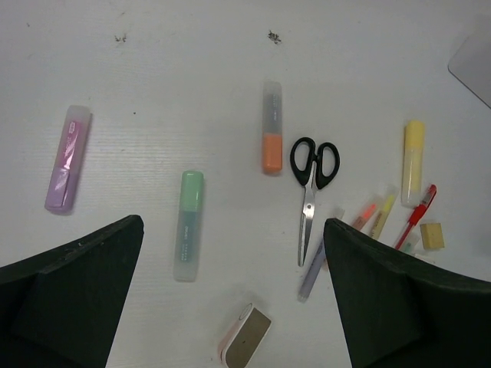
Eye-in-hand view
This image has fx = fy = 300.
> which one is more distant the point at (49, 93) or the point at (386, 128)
point at (386, 128)
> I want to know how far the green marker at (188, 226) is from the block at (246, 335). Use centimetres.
12.3
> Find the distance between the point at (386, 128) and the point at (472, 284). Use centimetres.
38.5
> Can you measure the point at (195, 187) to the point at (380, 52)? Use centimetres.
34.1
